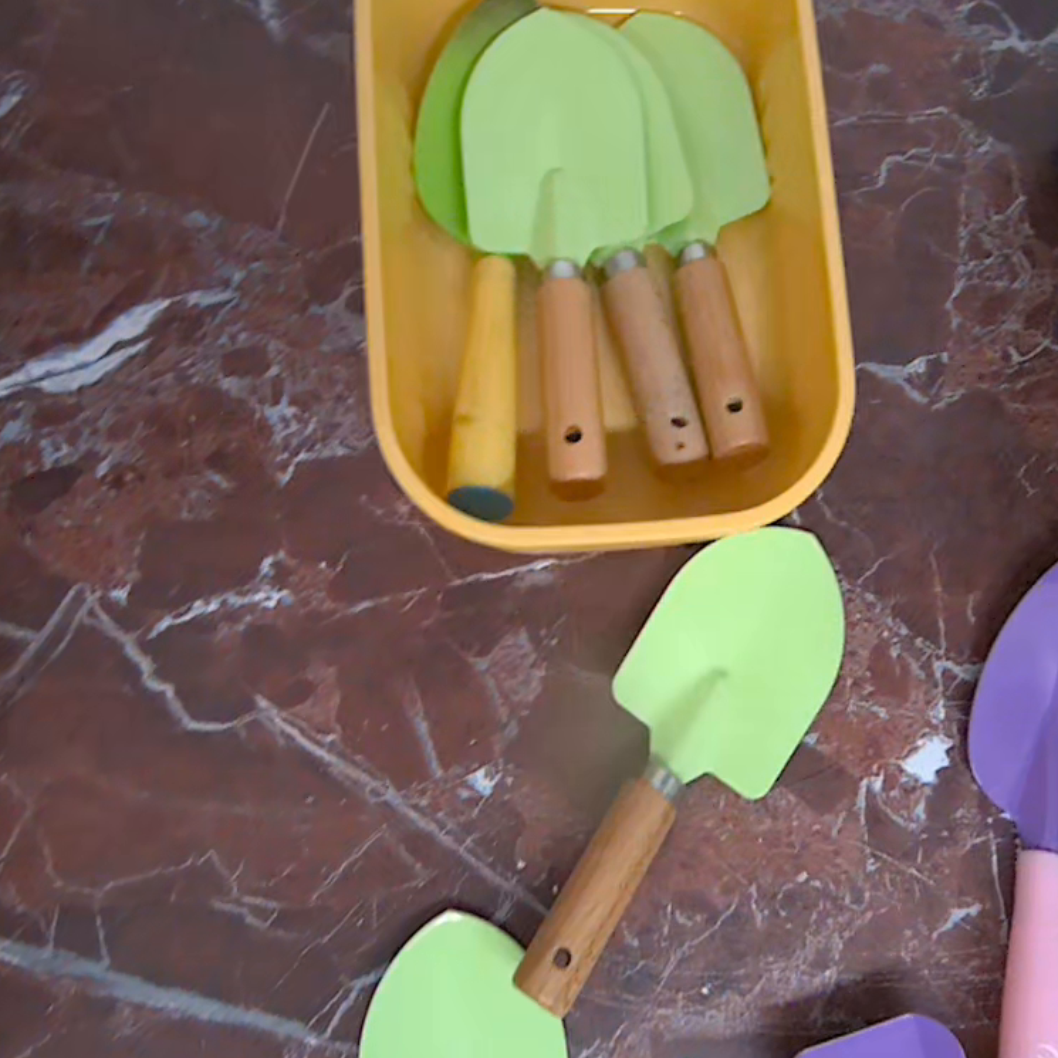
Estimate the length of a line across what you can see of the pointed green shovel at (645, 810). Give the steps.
Real size: about 19.2 cm
Endpoints: (534, 997), (811, 536)
Size in pixels = sqrt((811 - 534)^2 + (997 - 536)^2) = 538 px
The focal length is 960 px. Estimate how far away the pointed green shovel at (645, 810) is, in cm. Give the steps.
Distance = focal length * real size / size in pixels = 960 * 19.2 / 538 = 34.3 cm
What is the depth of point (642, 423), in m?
0.366
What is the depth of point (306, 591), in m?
0.374
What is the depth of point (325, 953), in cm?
35.4
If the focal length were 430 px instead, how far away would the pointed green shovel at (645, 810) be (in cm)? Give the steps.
Distance = focal length * real size / size in pixels = 430 * 19.2 / 538 = 15.3 cm
